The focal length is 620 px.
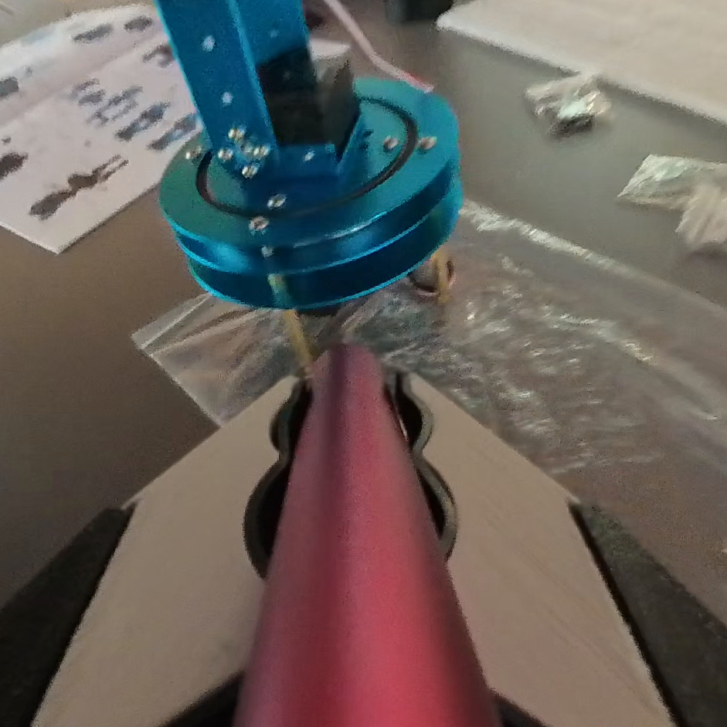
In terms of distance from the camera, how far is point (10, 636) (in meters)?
0.070

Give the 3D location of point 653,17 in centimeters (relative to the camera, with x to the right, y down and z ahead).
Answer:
(19.4, -22.4, 45.3)

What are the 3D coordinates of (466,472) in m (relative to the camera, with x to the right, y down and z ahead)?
(0.017, 0.019, 0.100)

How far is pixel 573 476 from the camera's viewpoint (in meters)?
0.218

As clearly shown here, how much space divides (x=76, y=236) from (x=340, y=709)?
411 millimetres

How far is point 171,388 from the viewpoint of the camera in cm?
29.0

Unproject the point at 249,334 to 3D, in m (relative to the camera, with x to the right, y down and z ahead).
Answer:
(-0.055, -0.011, 0.305)

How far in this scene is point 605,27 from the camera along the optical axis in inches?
17.97

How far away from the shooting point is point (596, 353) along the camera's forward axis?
0.845ft

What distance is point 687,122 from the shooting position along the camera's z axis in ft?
1.191

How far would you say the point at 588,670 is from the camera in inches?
2.59

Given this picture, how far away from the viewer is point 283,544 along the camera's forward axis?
0.073m

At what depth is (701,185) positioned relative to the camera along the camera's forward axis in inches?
12.40
